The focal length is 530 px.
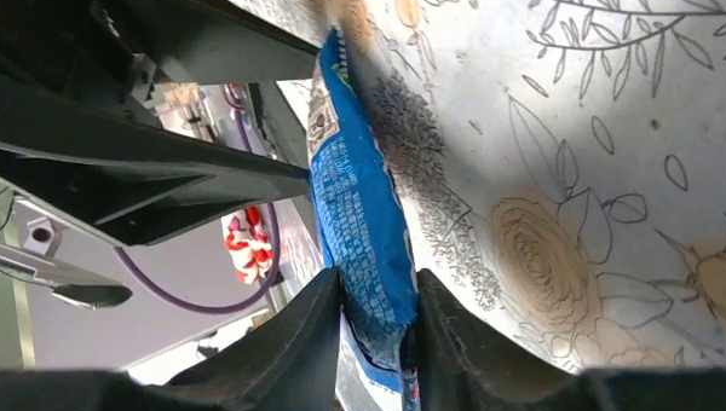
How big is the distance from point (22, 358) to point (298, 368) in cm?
450.5

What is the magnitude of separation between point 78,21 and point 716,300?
0.210 metres

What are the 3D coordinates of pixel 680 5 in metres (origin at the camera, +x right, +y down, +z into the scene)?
(0.044, -0.028, 0.071)

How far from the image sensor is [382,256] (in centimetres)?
13.0

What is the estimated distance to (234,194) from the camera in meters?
0.197

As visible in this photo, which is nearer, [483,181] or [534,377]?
[534,377]

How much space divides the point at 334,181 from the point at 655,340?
0.088 metres

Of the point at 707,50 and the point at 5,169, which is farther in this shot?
the point at 5,169

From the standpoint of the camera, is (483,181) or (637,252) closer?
(637,252)

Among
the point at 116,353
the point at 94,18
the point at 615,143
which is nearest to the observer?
the point at 615,143

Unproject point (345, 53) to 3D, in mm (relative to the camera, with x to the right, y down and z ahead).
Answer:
(-6, -57, 199)

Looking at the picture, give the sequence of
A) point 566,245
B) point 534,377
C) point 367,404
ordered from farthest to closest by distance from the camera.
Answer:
1. point 367,404
2. point 566,245
3. point 534,377

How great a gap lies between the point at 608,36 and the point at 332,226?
84 mm

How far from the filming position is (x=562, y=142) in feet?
0.345

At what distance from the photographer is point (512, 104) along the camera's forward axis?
0.116 meters

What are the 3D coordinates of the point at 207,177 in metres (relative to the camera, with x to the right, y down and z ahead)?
(-0.054, -0.010, 0.183)

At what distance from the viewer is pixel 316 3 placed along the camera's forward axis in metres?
0.208

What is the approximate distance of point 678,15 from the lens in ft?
0.237

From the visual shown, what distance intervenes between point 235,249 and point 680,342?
742 mm

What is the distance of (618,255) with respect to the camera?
10.2 cm

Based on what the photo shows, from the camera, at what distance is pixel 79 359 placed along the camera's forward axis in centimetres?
216.5

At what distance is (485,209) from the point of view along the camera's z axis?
5.71 inches

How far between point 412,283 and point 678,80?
73 mm
